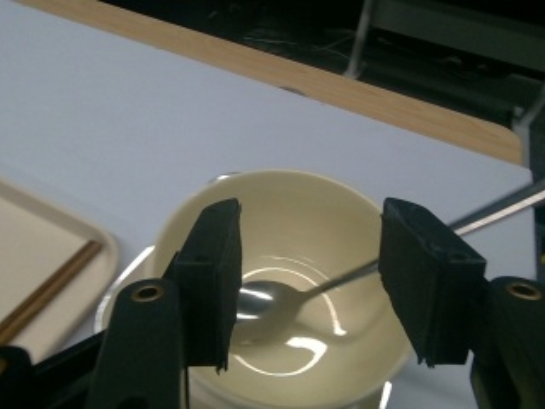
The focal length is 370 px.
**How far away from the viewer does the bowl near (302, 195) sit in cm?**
20.6

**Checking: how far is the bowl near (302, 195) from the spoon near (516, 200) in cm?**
10.1

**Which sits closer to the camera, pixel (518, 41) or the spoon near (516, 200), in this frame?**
spoon near (516, 200)

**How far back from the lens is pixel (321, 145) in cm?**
32.9

